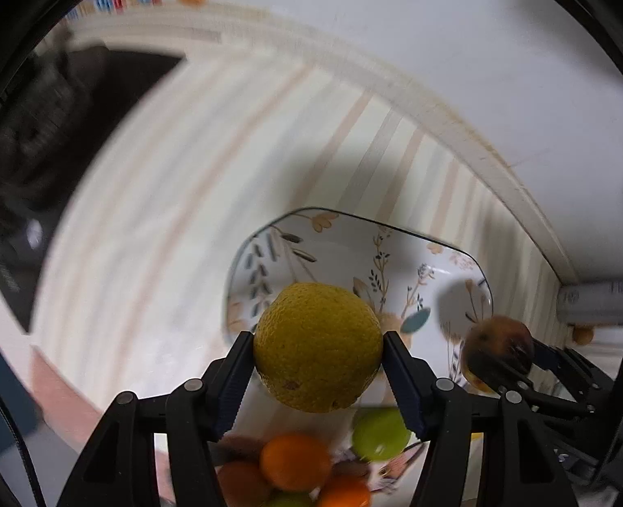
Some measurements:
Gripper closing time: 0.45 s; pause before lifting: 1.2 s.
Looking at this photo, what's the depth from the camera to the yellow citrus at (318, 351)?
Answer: 91 millimeters
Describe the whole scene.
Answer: A black gripper has its jaws on either side of a round yellow fruit above a white plate decorated with leaves and flowers. Orange and green fruits sit nearby at the bottom of the view. The surface underneath has pale stripes, and a dark object is visible on the left.
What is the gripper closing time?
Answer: 0.45 s
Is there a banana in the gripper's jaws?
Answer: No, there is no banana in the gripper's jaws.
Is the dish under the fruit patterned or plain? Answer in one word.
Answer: Patterned
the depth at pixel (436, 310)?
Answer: 231 millimeters
